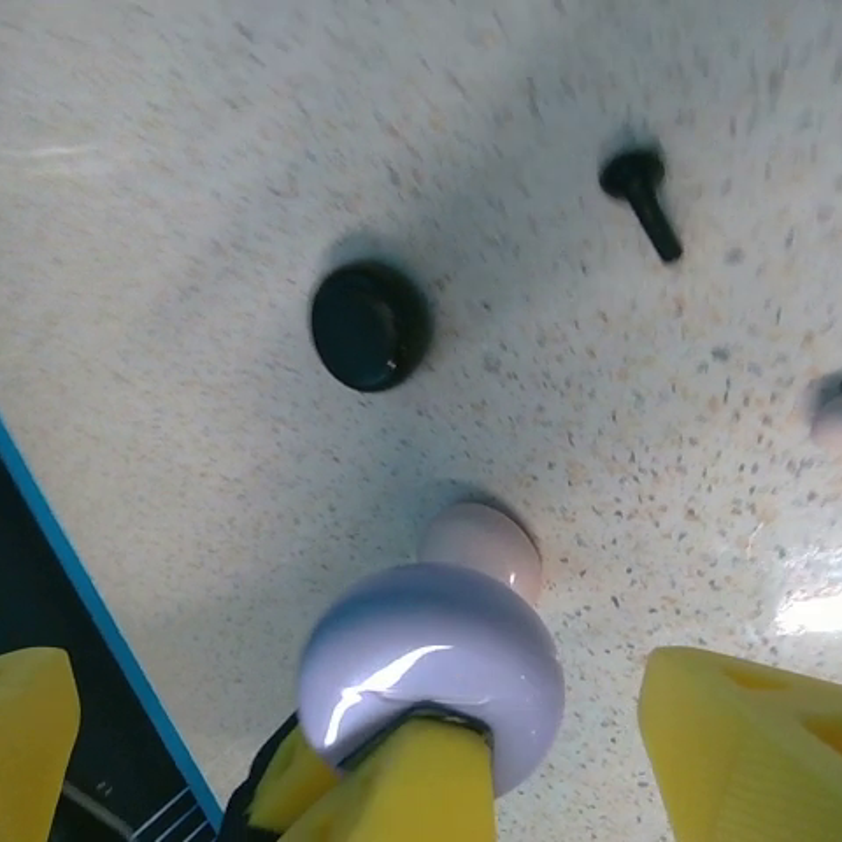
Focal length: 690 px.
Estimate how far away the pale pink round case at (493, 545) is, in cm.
25.2
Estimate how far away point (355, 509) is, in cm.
31.4
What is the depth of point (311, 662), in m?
0.125
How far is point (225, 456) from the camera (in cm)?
37.0
